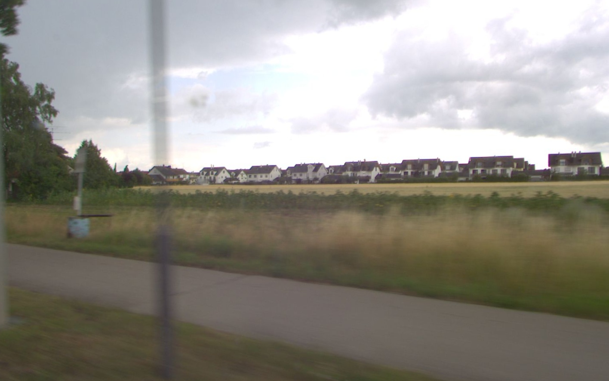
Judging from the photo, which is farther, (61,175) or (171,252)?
(61,175)

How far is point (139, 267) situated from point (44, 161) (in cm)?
4979

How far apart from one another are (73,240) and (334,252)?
8.15 m

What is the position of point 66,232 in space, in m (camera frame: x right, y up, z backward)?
(-7.04, -1.20, -12.45)

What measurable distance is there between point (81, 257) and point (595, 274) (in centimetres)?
1011

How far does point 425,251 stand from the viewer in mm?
6900

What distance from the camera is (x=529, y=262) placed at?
5.94 meters

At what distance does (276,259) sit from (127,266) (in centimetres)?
333

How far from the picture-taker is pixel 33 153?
45590 mm

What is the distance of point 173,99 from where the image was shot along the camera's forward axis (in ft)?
10.5

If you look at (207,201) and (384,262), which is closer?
(384,262)

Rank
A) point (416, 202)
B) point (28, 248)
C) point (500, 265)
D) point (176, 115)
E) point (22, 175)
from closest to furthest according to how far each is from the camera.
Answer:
point (176, 115) < point (500, 265) < point (28, 248) < point (416, 202) < point (22, 175)

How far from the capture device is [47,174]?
1896 inches

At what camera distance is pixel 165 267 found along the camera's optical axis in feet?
28.2

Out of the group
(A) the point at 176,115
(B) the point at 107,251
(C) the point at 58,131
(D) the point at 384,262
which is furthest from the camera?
(C) the point at 58,131

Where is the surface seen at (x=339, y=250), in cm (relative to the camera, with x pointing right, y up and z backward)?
(63, -105, -765)

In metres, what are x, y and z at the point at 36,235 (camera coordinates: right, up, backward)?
(-8.45, -1.35, -13.21)

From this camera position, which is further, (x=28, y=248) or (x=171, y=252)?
(x=28, y=248)

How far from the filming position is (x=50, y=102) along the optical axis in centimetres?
4806

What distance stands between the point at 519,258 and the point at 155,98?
5.37 meters

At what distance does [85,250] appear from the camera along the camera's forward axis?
35.4 feet

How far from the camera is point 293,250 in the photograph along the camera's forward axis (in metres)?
8.27

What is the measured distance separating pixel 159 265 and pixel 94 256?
2470 mm
